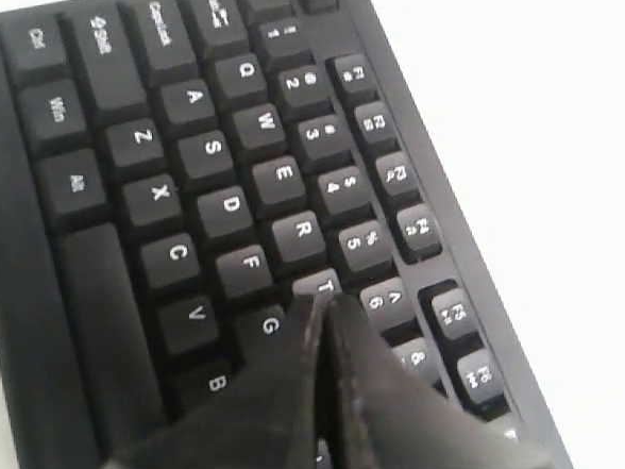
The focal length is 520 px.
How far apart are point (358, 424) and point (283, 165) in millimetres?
109

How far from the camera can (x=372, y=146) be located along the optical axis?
171 mm

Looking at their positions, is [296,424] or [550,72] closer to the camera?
[296,424]

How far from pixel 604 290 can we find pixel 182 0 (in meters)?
0.18

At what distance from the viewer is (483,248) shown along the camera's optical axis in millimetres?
193

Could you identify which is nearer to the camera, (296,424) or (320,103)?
(296,424)

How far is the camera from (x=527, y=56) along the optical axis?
8.69 inches

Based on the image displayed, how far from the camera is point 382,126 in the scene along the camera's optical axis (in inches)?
6.83

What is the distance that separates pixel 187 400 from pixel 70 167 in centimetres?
7.4

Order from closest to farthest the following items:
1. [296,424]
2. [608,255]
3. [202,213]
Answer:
[296,424] → [202,213] → [608,255]

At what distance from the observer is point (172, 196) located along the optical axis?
0.16 metres

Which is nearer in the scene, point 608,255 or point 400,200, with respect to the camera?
point 400,200

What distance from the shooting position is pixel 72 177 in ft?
0.50

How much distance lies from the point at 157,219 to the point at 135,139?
0.086 ft

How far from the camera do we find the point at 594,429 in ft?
0.60

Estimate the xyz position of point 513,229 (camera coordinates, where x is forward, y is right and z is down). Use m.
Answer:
(0.198, 0.076, -0.002)

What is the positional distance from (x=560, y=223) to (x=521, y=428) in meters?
0.08

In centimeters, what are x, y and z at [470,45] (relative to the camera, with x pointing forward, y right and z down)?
(21.7, 6.6, -7.9)

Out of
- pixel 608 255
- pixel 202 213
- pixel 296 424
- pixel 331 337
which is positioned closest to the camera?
pixel 296 424

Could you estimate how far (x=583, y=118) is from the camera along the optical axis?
218 mm

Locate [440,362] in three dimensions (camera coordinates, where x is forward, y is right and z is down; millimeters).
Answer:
(159, 38, 38)

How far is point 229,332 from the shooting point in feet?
0.49

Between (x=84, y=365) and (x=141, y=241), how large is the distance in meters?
0.04
